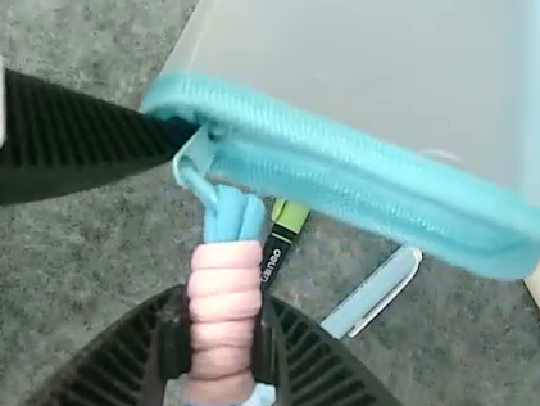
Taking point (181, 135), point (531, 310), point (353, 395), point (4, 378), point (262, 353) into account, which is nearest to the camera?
point (353, 395)

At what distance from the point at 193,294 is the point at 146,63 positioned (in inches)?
6.30

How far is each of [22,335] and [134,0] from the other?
0.153 meters

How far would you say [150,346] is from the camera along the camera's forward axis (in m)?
0.107

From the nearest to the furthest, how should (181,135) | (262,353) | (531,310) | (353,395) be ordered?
(353,395), (262,353), (181,135), (531,310)

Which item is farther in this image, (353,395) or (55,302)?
(55,302)

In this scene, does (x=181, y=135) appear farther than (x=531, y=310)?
No

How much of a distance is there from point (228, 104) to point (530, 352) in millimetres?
204

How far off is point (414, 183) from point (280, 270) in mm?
121

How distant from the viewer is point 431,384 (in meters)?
0.263

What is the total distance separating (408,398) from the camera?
10.29 inches

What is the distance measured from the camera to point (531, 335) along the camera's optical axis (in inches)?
10.55

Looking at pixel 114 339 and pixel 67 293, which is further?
pixel 67 293

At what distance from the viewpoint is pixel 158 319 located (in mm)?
115

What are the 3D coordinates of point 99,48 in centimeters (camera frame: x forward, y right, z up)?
(25.4, -7.5, 6.8)

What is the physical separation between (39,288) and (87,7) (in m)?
0.124

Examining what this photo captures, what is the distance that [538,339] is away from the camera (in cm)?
26.8

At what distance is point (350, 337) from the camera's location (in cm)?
25.9

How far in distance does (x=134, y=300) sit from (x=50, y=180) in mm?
150

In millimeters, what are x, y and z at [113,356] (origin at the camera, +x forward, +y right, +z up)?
(102, -28, -27)

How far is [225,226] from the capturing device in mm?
126

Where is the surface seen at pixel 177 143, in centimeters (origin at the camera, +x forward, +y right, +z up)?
(14.0, -2.2, 1.4)

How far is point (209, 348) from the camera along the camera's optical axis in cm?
11.9
